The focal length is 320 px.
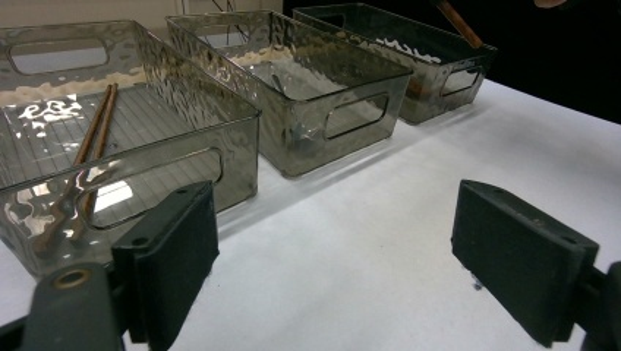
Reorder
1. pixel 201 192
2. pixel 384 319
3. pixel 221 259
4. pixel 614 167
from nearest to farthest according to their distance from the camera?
pixel 201 192
pixel 384 319
pixel 221 259
pixel 614 167

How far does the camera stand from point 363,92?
0.914 feet

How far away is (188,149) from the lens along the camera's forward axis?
7.55 inches

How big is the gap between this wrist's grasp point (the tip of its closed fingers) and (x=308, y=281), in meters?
0.111

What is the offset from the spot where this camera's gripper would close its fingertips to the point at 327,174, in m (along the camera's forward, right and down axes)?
(0.183, 0.006, -0.009)

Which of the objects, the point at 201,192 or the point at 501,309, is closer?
the point at 201,192

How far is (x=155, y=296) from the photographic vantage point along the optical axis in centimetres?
6.4

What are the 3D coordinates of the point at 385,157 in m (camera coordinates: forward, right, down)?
(0.329, 0.078, -0.019)

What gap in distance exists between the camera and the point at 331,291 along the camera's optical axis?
0.662ft

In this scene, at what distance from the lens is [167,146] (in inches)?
7.14

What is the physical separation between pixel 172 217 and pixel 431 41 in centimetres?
51.5

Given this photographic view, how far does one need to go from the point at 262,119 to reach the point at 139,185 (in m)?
0.114

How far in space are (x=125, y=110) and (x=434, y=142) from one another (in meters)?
0.347

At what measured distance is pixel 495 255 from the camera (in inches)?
3.25

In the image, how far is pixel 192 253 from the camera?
8.1 centimetres

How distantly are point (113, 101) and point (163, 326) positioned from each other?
0.358 m

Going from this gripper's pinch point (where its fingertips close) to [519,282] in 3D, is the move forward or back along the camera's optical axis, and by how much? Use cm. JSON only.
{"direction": "back", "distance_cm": 3.8}

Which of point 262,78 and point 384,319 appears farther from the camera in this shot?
point 262,78

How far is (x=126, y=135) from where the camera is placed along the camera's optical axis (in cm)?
30.8

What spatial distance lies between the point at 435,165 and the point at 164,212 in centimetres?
29.9

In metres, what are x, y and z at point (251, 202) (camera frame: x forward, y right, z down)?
(0.258, -0.048, 0.022)

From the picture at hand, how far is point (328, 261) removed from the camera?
221 mm

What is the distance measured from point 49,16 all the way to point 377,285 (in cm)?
65.5

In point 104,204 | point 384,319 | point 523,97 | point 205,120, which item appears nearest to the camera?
point 384,319

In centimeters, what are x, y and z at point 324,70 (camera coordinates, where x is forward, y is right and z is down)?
(41.5, 1.8, -13.7)

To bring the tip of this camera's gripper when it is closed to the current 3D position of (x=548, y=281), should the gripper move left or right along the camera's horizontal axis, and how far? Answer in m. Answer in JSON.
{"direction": "right", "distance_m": 0.042}

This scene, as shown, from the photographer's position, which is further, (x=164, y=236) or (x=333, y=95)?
(x=333, y=95)
